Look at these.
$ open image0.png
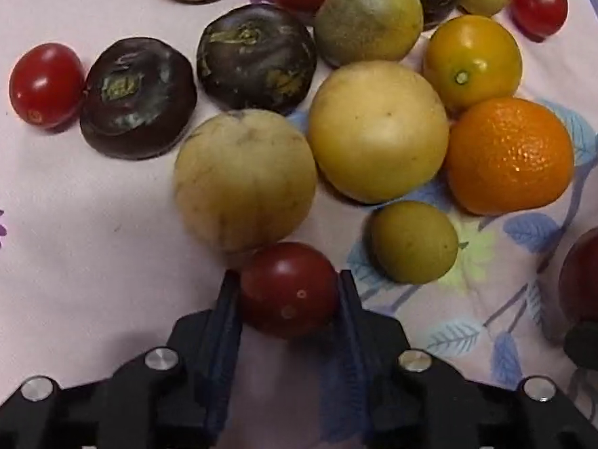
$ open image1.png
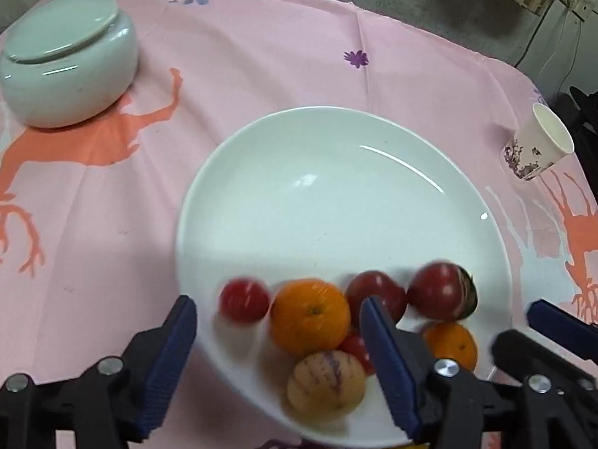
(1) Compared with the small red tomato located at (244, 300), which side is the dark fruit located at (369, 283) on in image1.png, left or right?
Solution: Right.
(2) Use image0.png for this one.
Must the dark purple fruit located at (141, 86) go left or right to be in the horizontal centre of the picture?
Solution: Right.
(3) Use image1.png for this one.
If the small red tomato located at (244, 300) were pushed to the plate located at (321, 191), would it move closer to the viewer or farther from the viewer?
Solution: Farther.
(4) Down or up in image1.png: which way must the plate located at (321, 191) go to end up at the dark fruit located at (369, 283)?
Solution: Down.
